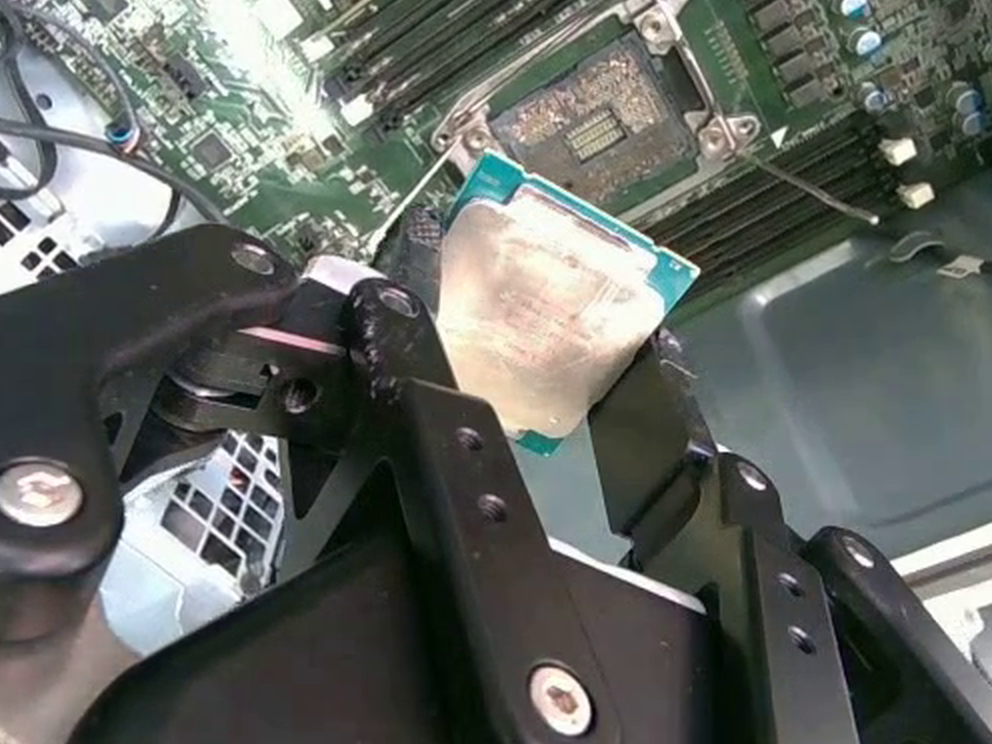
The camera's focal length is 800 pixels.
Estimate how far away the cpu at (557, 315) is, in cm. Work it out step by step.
True size ~ 4.2 cm
Edge pixels: (445, 231), (624, 366)
Apparent size = sqrt((624 - 445)**2 + (366 - 231)**2) = 224 px
Depth = focal length * true size / apparent size = 800 * 4.2 / 224 = 15.0 cm
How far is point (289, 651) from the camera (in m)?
0.06
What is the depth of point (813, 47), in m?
0.27
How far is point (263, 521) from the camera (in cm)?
35.4
